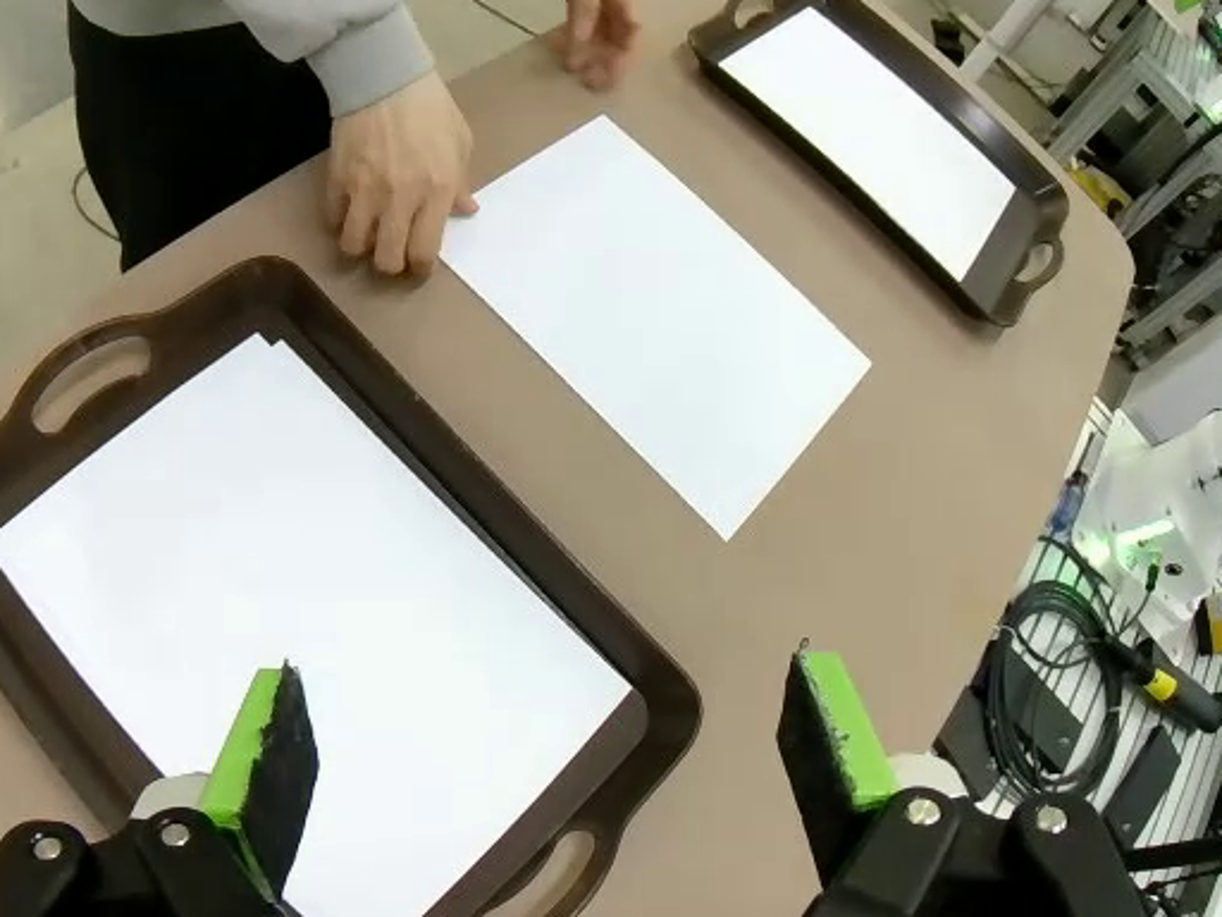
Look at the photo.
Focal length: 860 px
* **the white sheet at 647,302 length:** 295 mm
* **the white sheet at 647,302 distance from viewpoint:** 608 mm
